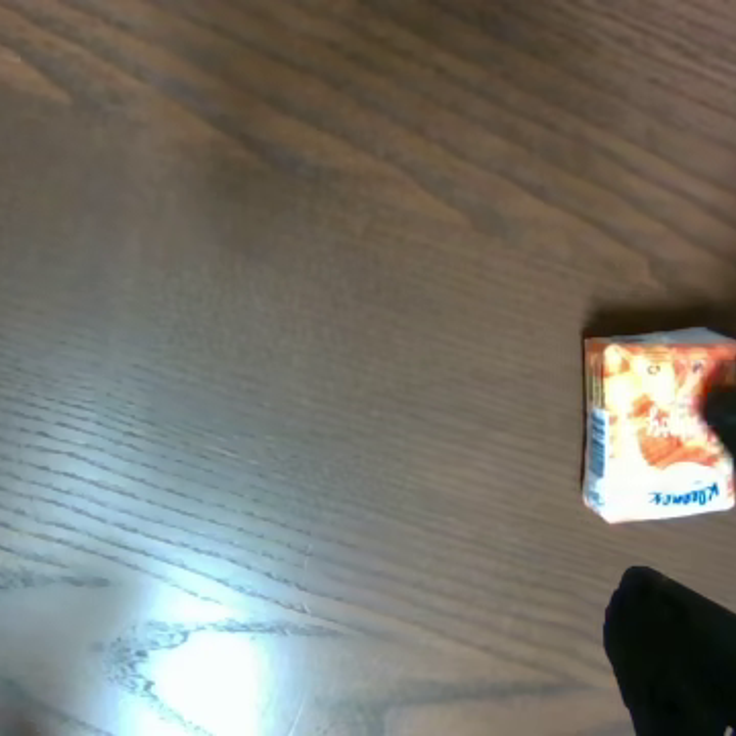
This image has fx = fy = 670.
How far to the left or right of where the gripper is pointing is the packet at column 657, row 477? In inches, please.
Right by 5.8 in
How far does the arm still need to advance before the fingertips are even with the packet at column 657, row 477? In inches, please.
5.7 in
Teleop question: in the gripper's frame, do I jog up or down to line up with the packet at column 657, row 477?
Down
